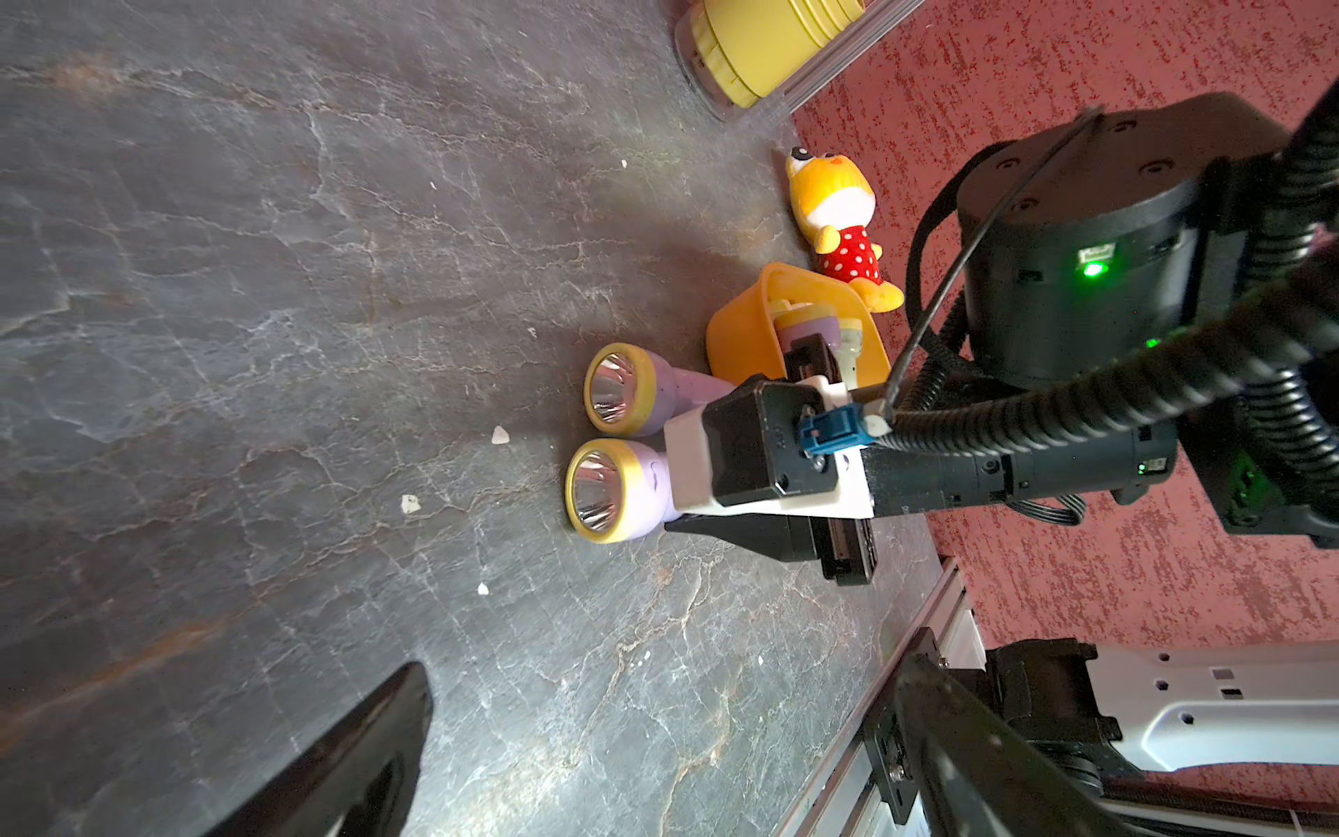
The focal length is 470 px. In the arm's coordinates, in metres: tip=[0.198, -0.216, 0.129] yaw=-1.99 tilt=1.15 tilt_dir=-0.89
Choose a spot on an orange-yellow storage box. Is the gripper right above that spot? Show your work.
Orange-yellow storage box: pixel (740, 333)
Spot straight below the gripper: (427, 681)
Offset right in the picture ≈ 0.152 m
Offset up in the picture ≈ 0.201 m
Picture right, in the arm's axes = (cos(yaw), sin(yaw)) = (cos(-1.99), sin(-1.99)) = (-0.407, -0.913)
Picture up, in the arm's axes = (-sin(yaw), cos(yaw)) = (0.913, -0.407)
Move = offset right * picture right + offset up * picture up = 0.152 * (-0.407, -0.913) + 0.201 * (0.913, -0.407) = (0.122, -0.221) m
New position = tip + move = (0.198, -0.216) + (0.122, -0.221) = (0.320, -0.437) m
Distance to move = sqrt(0.122^2 + (-0.221)^2) = 0.252 m
Lined up (within 0.02 m)? 0.252 >= 0.02, so no
